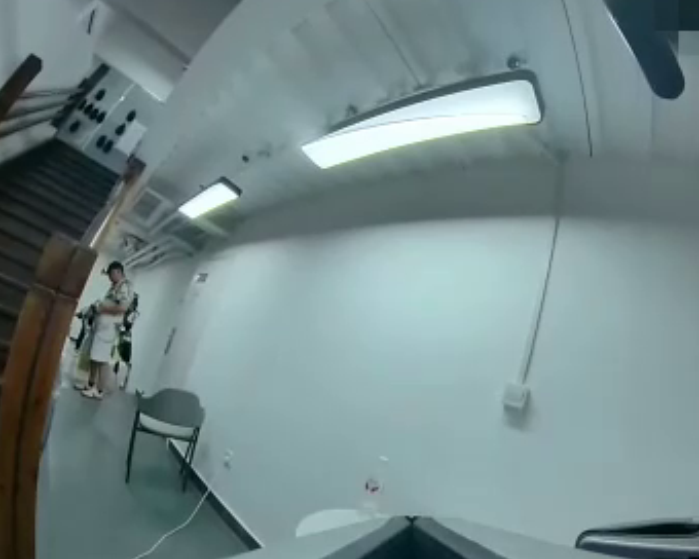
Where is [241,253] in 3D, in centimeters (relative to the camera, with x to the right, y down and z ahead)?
(-110.6, -28.3, 331.6)

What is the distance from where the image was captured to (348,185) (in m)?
2.468

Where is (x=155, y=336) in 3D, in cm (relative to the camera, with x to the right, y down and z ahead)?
(-287.6, 68.9, 438.4)

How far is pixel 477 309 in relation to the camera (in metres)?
1.282

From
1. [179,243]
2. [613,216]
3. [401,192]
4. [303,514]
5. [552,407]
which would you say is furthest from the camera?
[179,243]

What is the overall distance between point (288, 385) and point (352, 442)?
2.154 feet

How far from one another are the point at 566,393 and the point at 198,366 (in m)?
3.037

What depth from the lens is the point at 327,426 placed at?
1523 millimetres

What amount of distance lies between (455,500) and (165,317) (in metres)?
4.546

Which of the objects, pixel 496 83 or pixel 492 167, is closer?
pixel 496 83

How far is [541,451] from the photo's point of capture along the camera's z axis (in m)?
0.822

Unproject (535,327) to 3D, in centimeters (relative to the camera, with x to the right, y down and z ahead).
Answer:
(72.3, 16.3, 107.0)

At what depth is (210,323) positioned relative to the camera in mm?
3076

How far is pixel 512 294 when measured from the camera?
3.956 ft

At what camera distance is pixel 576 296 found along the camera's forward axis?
1.020 metres

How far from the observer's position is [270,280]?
103.71 inches

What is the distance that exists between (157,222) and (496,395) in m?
4.758

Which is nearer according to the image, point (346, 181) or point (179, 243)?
point (346, 181)

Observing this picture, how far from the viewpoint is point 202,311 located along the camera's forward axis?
3.384 metres

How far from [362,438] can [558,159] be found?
66.36 inches

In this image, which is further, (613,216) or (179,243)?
(179,243)

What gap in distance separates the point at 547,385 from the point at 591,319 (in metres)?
0.308

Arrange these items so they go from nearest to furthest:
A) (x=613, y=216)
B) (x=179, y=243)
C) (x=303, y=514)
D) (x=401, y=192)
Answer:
(x=613, y=216)
(x=303, y=514)
(x=401, y=192)
(x=179, y=243)
